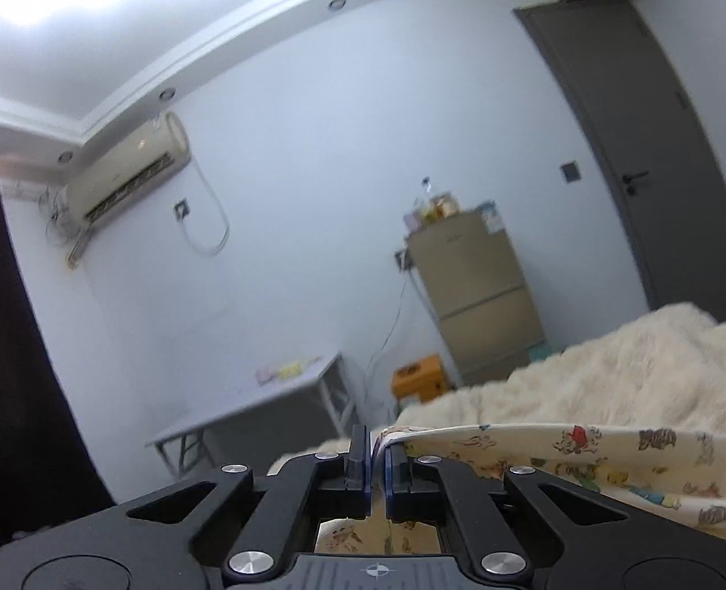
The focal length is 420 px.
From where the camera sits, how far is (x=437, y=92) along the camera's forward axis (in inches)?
75.53

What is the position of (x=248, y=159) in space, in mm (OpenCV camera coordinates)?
(-590, -712, 2086)

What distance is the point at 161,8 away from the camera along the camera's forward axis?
1590 millimetres

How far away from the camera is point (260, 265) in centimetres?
210.7

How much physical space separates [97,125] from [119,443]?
5.910 ft

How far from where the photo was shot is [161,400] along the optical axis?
7.279 ft

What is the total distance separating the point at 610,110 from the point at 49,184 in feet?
10.693

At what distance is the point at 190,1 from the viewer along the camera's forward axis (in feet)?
5.385

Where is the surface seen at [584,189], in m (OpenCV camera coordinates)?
(1.074, -0.544, 1.846)

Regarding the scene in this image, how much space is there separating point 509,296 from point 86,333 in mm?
2212

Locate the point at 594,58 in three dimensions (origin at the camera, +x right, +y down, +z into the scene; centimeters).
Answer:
(119.0, -129.1, 175.4)

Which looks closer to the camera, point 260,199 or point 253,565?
point 253,565

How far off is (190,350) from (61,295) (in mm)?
865

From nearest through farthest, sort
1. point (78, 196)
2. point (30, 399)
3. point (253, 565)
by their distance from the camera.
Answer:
point (253, 565) → point (30, 399) → point (78, 196)

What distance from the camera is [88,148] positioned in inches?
81.96

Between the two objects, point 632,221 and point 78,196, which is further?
point 78,196

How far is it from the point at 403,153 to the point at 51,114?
2010 millimetres

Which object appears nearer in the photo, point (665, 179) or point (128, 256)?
point (665, 179)

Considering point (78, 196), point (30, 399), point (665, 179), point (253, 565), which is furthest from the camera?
point (78, 196)

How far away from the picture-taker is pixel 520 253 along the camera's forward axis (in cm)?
191.1

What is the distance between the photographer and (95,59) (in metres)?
1.661

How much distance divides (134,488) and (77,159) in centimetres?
195.5

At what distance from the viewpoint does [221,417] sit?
1.721 metres
